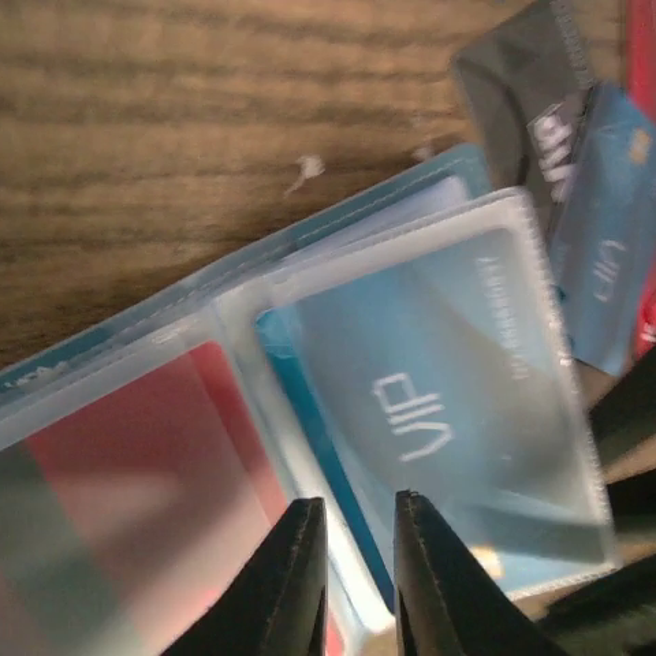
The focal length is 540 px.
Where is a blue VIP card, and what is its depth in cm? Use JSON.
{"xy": [615, 215], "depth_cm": 18.0}
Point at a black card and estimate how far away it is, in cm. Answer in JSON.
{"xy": [524, 75], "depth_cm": 15.2}
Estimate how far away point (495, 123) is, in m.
0.148
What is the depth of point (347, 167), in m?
0.126
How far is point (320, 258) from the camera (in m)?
0.106
